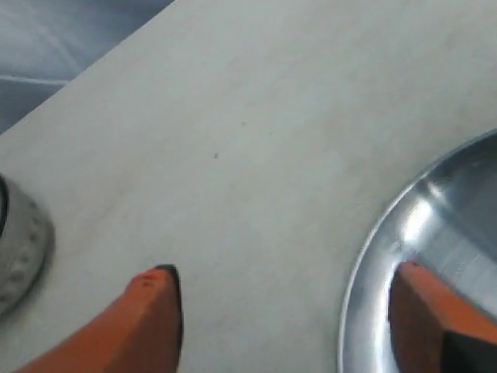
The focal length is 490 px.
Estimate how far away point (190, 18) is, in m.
0.508
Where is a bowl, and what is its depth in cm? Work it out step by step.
Location: (0, 245)
Endpoints: (8, 180), (8, 312)
Size in pixels = 312 - 180 = 132 px
Actual size ~ 10.6 cm
Depth = focal length * actual size / size in pixels = 490 * 10.6 / 132 = 39.3 cm
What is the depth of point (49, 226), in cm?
44.8
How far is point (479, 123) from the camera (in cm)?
30.8
